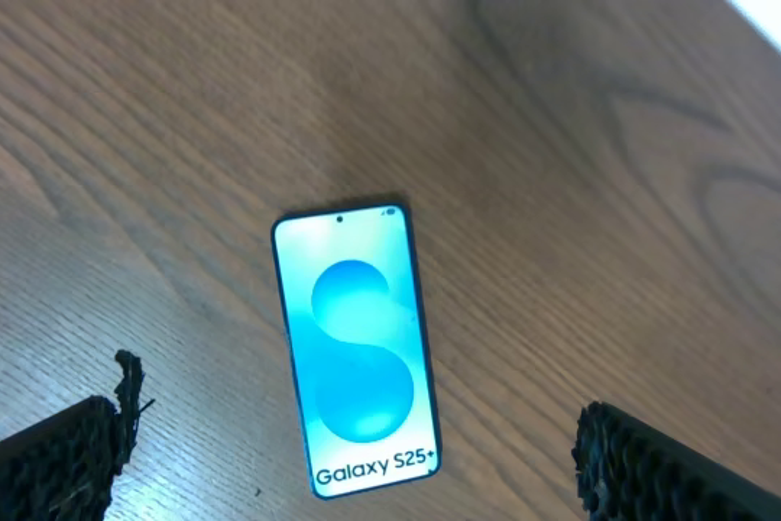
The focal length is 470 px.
### How wide is the phone where the fingers would close on it?
Maybe 7.5cm.

### What length does the phone have?
It's 15.7cm long.

### Estimate depth: the phone.
About 25.6cm from the camera.

